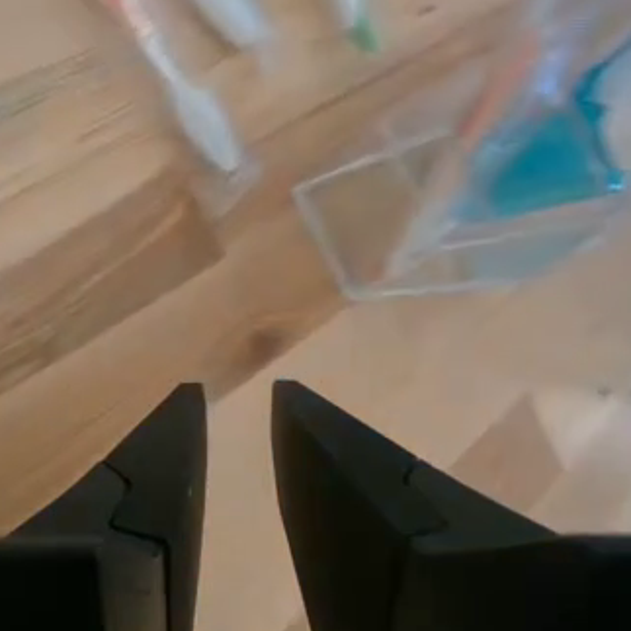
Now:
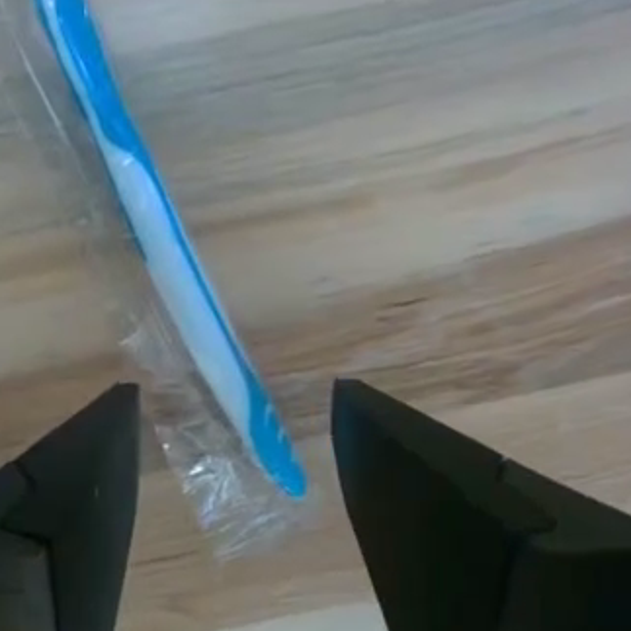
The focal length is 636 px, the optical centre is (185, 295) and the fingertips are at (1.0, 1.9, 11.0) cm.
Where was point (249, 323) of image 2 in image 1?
out of view
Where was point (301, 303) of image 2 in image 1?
out of view
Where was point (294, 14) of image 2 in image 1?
out of view
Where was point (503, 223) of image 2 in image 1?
[3, 250]
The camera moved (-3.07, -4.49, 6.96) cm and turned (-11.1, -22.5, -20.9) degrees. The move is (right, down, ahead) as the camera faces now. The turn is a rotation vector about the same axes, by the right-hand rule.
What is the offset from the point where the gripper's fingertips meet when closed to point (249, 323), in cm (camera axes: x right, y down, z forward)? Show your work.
In image 1: out of view, so can't triangulate
Estimated depth ≈ 13.7 cm
Right of the camera = (x − centre x) × depth / focal length = (249 − 185) × 13.7 / 636 = 1.4 cm
Down from the camera = (y − centre y) × depth / focal length = (323 − 295) × 13.7 / 636 = 0.6 cm
Offset = (right, down, depth) − fingertips = (1.4, 0.6, 13.7) − (1.0, 1.9, 11.0) = (0.4, -1.3, 2.7) cm
Is that point where the fingertips would close? no
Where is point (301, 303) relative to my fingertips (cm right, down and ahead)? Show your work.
In image 1: out of view, so can't triangulate
Estimated depth ≈ 13.7 cm
Right of the camera = (x − centre x) × depth / focal length = (301 − 185) × 13.7 / 636 = 2.5 cm
Down from the camera = (y − centre y) × depth / focal length = (303 − 295) × 13.7 / 636 = 0.2 cm
Offset = (right, down, depth) − fingertips = (2.5, 0.2, 13.7) − (1.0, 1.9, 11.0) = (1.5, -1.7, 2.7) cm
Is that point where the fingertips would close? no
